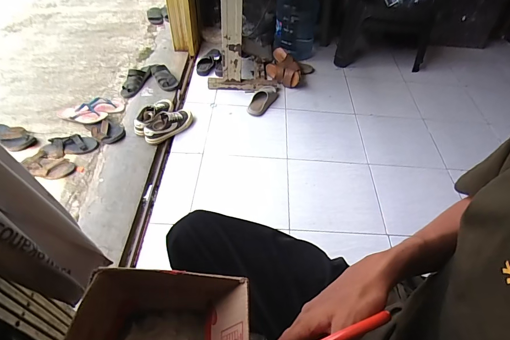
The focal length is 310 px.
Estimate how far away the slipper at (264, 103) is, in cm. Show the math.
Opposite edges: (275, 86), (250, 115)
Real size across the line of sight ~ 20.7 cm
Size in the image = sqrt((275 - 250)**2 + (115 - 86)**2) = 38 px
Distance = focal length * real size / size in the image = 310 * 20.7 / 38 = 168.9 cm
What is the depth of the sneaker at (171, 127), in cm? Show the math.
Opposite edges: (144, 137), (191, 112)
Real size across the line of sight ~ 26.0 cm
Size in the image = sqrt((191 - 144)**2 + (137 - 112)**2) = 53 px
Distance = focal length * real size / size in the image = 310 * 26.0 / 53 = 152.1 cm
